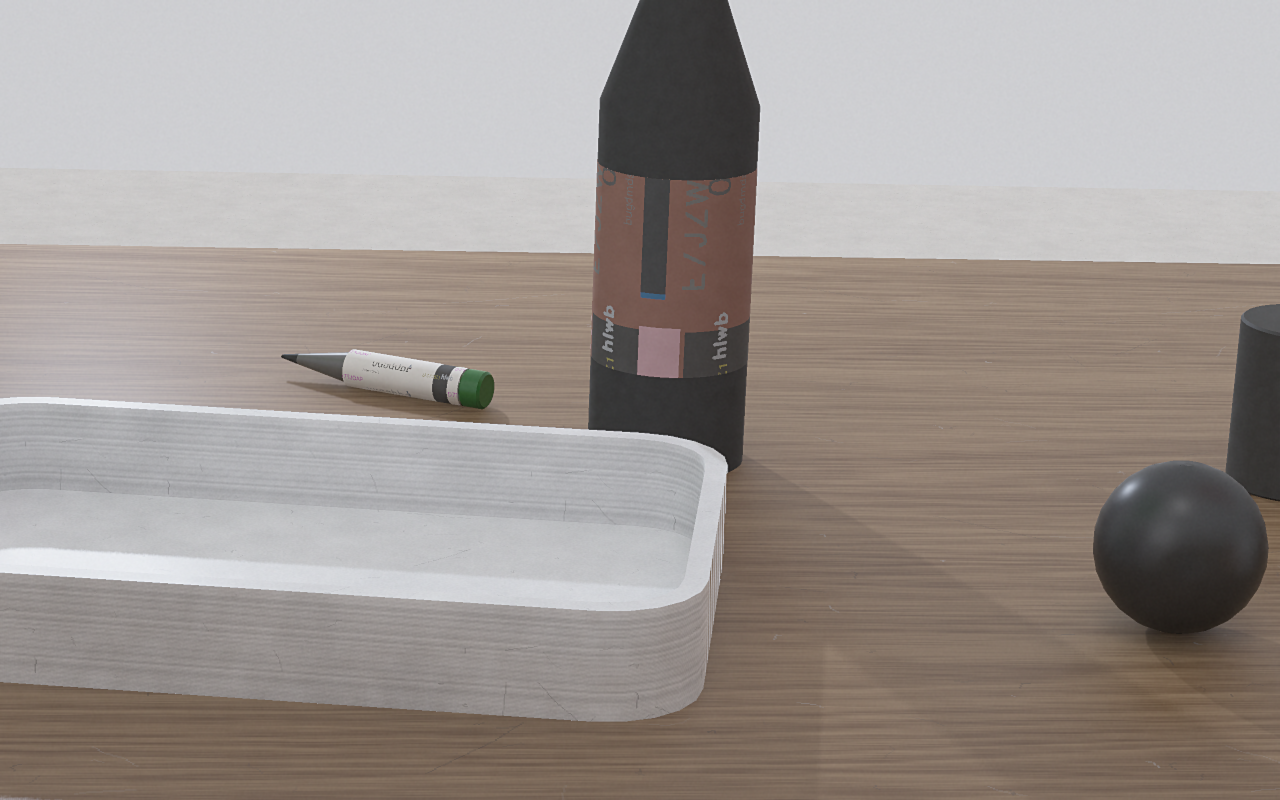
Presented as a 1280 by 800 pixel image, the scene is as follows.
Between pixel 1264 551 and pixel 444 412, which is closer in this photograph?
pixel 1264 551

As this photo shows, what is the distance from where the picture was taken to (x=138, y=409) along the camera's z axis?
3.405ft

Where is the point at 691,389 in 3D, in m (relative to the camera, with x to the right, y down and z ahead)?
(0.019, -0.004, 1.088)

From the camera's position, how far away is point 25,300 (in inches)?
51.54

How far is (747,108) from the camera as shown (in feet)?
3.51

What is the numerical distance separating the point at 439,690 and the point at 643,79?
0.28 m

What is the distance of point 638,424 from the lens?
43.01 inches

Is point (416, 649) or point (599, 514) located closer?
point (416, 649)

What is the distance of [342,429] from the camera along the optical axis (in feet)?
3.39

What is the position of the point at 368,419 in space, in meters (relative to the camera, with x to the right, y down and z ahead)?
(-0.096, 0.007, 1.036)

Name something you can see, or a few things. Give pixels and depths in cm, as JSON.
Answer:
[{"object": "ball", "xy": [1180, 547], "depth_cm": 93.0}]

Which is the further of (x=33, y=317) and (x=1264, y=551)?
(x=33, y=317)

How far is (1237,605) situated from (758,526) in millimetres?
185

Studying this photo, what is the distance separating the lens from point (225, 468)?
1042mm

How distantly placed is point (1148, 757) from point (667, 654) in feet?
0.48

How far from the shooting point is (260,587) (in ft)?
2.85

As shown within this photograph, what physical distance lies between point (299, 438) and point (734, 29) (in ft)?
0.72

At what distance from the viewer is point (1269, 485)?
3.608 feet
